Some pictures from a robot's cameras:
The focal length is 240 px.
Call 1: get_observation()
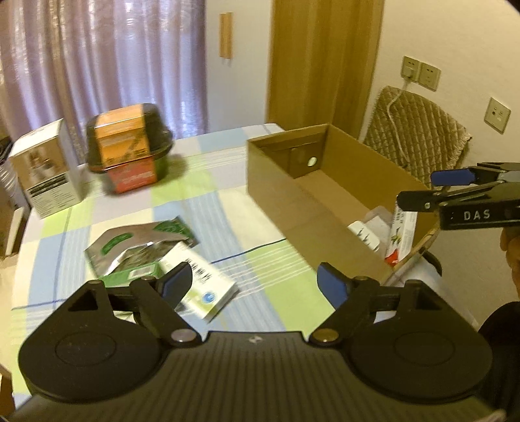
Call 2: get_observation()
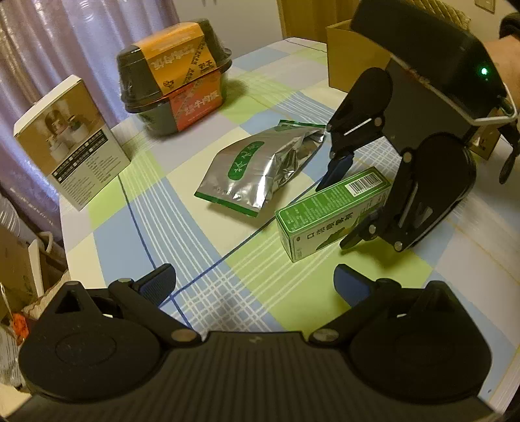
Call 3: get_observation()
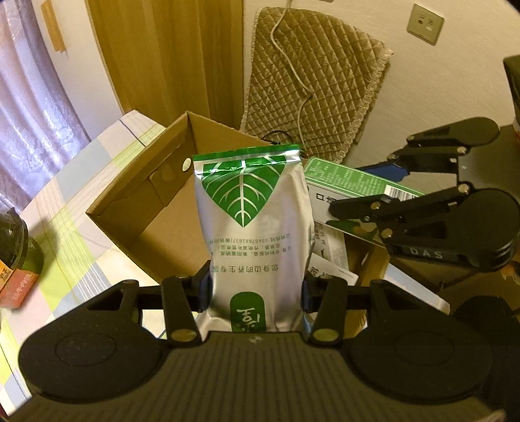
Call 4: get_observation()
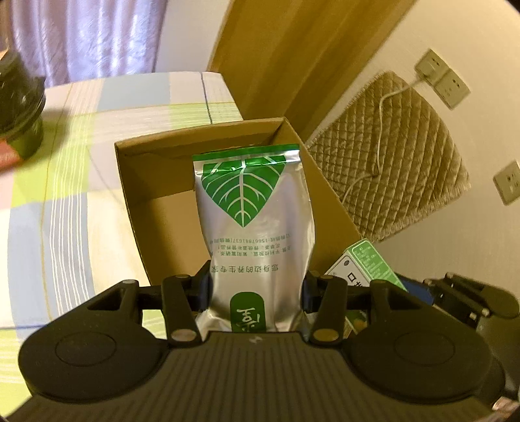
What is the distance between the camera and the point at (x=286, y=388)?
4.1 cm

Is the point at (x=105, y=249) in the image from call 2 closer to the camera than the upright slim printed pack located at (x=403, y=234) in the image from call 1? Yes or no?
Yes

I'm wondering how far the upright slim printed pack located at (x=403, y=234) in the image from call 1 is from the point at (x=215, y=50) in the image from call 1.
115.8 cm

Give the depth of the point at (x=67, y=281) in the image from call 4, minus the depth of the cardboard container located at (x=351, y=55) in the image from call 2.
-10.9 cm

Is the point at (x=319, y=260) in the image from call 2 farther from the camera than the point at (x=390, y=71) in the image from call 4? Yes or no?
No

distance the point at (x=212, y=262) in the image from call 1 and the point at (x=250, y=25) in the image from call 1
77.9 cm

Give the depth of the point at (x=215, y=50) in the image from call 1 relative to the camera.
102.6 cm

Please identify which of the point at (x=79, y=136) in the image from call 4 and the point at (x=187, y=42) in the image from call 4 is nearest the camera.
The point at (x=79, y=136) in the image from call 4

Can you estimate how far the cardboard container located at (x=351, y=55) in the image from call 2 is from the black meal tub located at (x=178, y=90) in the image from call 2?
28.9 cm

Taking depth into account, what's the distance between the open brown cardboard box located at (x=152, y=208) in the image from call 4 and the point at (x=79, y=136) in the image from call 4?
19.0 cm

